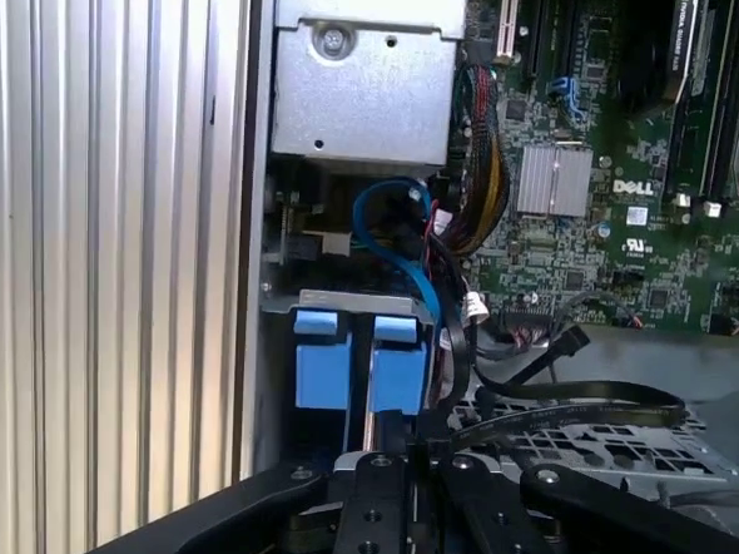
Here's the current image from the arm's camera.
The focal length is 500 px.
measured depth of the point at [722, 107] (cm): 30.3
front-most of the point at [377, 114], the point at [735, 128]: point at [377, 114]
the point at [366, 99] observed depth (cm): 17.3
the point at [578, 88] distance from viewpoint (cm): 30.8
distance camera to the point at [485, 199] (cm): 24.8
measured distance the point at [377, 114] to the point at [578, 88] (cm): 19.5
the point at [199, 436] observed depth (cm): 36.4
